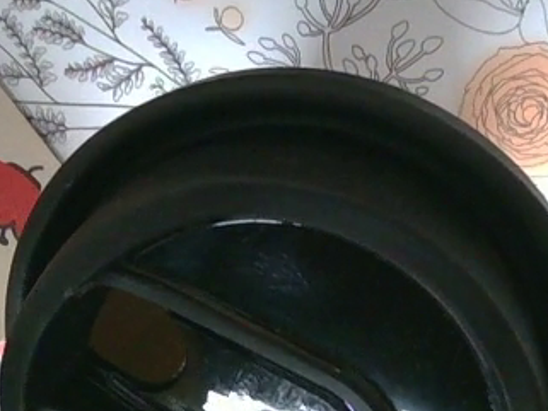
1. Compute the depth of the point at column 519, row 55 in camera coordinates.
Around 17.8 centimeters.
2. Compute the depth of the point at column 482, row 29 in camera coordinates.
Around 17.8 centimeters.
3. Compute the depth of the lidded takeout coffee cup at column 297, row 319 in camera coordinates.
Around 9.4 centimeters.
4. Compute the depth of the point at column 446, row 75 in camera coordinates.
Around 18.4 centimeters.
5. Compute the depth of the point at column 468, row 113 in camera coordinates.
Around 18.5 centimeters.
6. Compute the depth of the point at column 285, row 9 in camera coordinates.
Around 18.9 centimeters.
